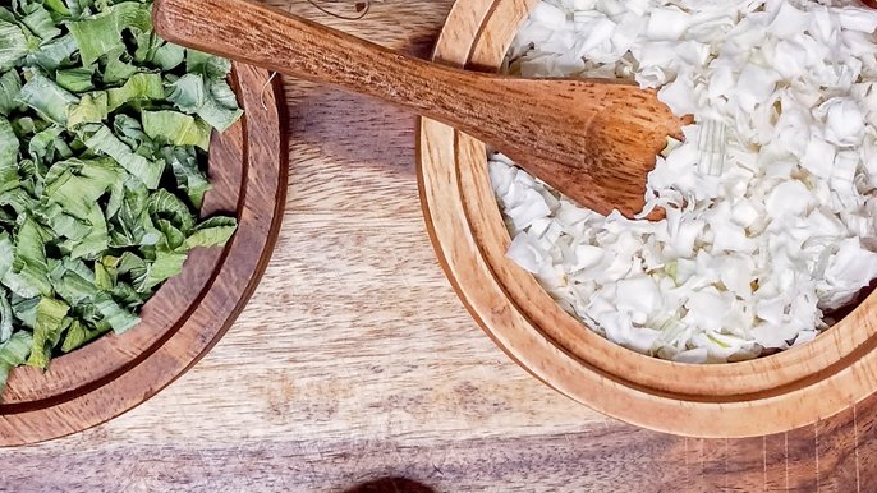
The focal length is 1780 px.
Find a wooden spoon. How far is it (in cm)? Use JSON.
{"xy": [471, 102], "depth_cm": 27.4}
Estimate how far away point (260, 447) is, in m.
0.314
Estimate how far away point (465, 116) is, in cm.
27.4
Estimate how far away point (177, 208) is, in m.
0.279
